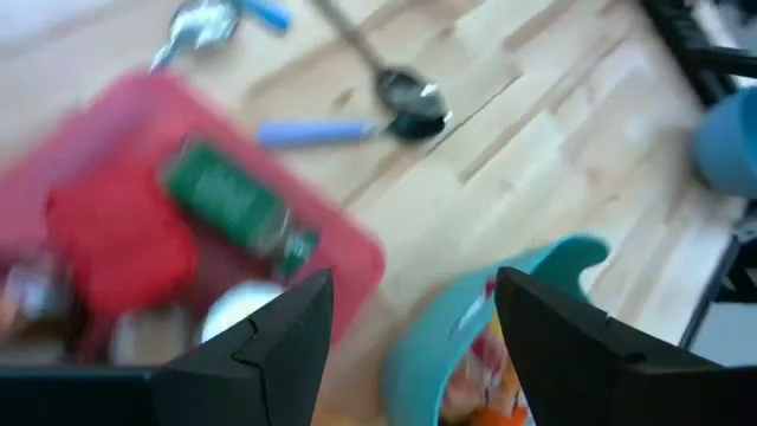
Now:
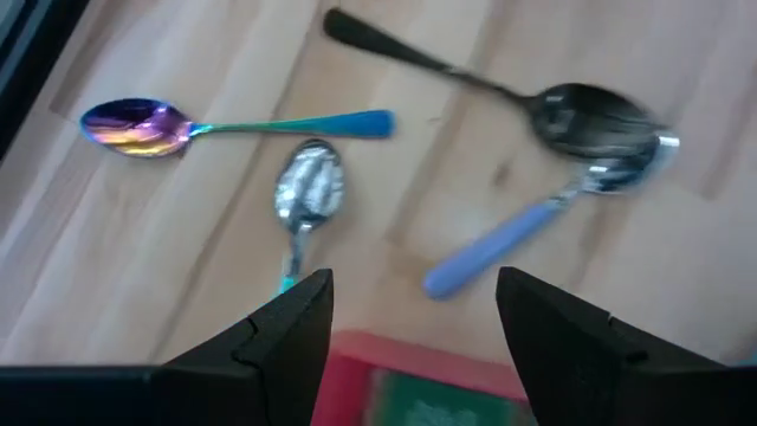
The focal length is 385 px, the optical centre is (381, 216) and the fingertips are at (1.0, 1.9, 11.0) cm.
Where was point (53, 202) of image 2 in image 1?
out of view
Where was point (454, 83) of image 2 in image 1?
[338, 33]
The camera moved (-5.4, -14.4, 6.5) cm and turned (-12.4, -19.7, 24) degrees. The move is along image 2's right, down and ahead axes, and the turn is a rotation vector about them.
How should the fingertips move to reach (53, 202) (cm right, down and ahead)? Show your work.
In image 1: out of view, so can't triangulate
Estimated depth ≈ 23.3 cm
Right of the camera ≈ -20.2 cm
Down from the camera ≈ -0.9 cm
Offset = (right, down, depth) - fingertips = (-20.2, -0.9, 23.3) - (1.0, 1.9, 11.0) = (-21.2, -2.8, 12.3) cm
Is that point where the fingertips would close? no
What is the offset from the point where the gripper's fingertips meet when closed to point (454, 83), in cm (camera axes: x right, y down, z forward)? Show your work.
In image 1: (338, 33)
Lens distortion: small
Without the rotation = (338, 33) rotated by (12.4, 19.7, -24) degrees = (372, -66)
Disparity in y = -66 - 83 = -149 px
Pixels from centre = -66 - 216 = -282 px
Depth = (focal length × move down - pixels from centre × move ahead) / disparity = (385 × (-14.4) - (-282) × 6.5) / (-149) = (-5544 - (-1833)) / (-149) = -3711 / (-149) = 24.9 cm
Right of the camera = (x - centre x) × depth / focal length = (454 - 381) × 24.9 / 385 = 4.7 cm
Down from the camera = (y - centre y) × depth / focal length = (83 - 216) × 24.9 / 385 = -8.6 cm
Offset = (right, down, depth) - fingertips = (4.7, -8.6, 24.9) - (1.0, 1.9, 11.0) = (3.7, -10.5, 13.9) cm
Is that point where the fingertips would close? no
